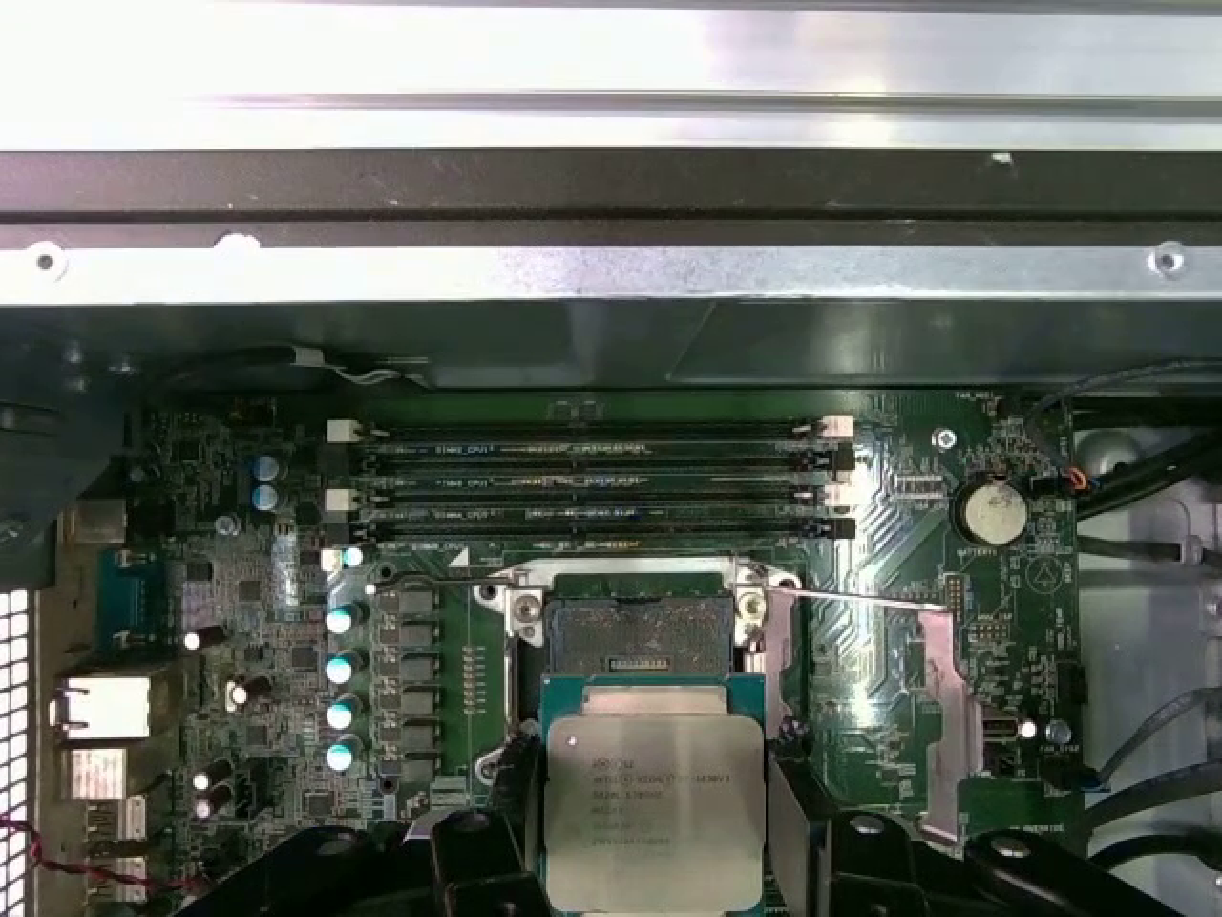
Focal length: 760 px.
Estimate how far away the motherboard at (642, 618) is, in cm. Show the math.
Actual size: about 30.6 cm
Edge pixels: (97, 641), (1076, 600)
Size in the image = sqrt((1076 - 97)^2 + (641 - 600)^2) = 980 px
Distance from the camera = focal length * actual size / size in the image = 760 * 30.6 / 980 = 23.7 cm
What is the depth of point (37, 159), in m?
0.090
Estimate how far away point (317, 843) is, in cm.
10.4
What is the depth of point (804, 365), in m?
0.210
